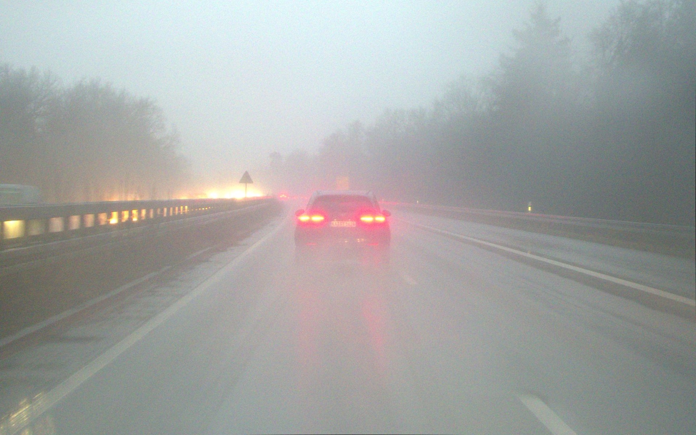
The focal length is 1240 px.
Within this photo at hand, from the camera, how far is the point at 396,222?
22785 mm

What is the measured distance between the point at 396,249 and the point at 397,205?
0.81m

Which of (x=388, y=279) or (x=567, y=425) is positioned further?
(x=388, y=279)

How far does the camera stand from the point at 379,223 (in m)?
22.7

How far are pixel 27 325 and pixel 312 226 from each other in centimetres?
1016

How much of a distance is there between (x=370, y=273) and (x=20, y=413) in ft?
47.2

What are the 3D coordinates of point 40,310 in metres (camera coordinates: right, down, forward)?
(-3.51, 1.11, 14.26)

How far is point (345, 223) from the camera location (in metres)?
22.7

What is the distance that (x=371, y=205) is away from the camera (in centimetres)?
2277

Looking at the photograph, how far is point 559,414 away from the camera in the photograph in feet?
28.5

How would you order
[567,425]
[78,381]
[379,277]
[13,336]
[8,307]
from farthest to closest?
[379,277]
[8,307]
[13,336]
[78,381]
[567,425]

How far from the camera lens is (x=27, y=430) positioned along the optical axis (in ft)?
26.4

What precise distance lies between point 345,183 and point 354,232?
2.96 ft

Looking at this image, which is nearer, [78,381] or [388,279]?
[78,381]

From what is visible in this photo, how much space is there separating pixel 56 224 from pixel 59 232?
156 millimetres

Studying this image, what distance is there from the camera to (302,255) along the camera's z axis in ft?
74.6

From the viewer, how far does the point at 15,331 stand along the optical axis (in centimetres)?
1225

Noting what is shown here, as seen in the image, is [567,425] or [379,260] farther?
[379,260]

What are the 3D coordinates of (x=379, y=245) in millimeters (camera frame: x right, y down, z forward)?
(621, 591, 22627)

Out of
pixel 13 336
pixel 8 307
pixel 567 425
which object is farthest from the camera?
pixel 8 307

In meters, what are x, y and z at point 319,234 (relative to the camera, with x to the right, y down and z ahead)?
(-0.47, 0.39, 22.74)

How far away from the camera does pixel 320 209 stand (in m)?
22.8

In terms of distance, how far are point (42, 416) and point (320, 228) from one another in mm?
14215
